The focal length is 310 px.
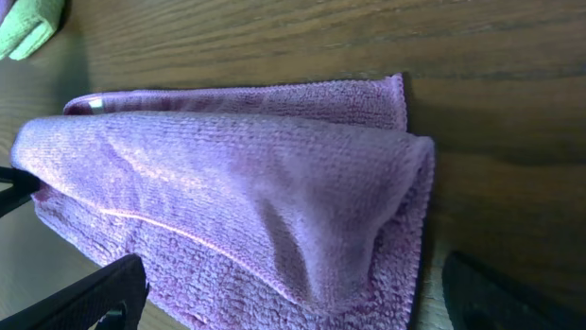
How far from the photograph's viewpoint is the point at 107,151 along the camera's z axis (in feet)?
0.572

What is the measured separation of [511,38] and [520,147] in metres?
0.034

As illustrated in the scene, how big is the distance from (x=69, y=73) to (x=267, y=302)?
311 mm

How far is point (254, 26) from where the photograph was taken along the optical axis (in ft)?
0.515

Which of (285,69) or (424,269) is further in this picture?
(285,69)

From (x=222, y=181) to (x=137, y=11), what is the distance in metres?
0.188

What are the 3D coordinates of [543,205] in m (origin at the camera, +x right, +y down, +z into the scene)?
(0.070, 0.011, 0.085)

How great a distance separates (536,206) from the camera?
86 millimetres

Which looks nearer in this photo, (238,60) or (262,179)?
(262,179)

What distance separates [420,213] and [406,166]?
0.017m

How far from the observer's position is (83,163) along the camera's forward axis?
18.9 cm

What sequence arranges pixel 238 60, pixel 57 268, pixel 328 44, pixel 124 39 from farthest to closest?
pixel 57 268 → pixel 124 39 → pixel 238 60 → pixel 328 44

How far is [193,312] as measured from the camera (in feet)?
0.459

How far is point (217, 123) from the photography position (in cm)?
12.3

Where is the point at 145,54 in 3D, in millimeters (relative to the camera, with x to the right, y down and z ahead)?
(-106, -79, 217)

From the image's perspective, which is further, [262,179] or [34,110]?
[34,110]

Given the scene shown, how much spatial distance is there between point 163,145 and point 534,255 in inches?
5.56

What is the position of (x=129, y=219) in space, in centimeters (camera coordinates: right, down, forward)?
(-9.6, 3.2, 17.9)

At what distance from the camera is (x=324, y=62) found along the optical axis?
0.429 ft

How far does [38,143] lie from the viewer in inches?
8.29

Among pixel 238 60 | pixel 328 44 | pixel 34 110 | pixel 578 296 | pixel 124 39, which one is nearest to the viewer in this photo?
pixel 578 296

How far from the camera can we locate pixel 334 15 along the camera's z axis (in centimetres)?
13.1

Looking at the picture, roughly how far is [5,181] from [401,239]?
0.276 metres
